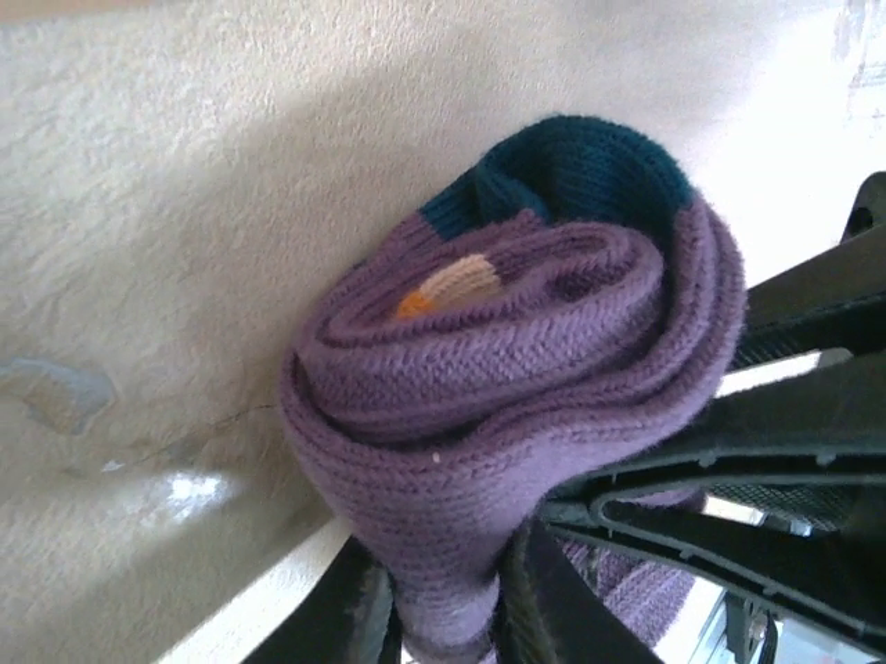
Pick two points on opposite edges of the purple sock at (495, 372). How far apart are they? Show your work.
Actual size ≈ 6.6 cm
Endpoints: (358, 538), (672, 160)
Apparent size = √((672 − 358)² + (538 − 160)²) = 491 px
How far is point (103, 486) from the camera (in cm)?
7.3
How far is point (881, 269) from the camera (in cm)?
8.6
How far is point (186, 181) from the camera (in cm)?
7.3
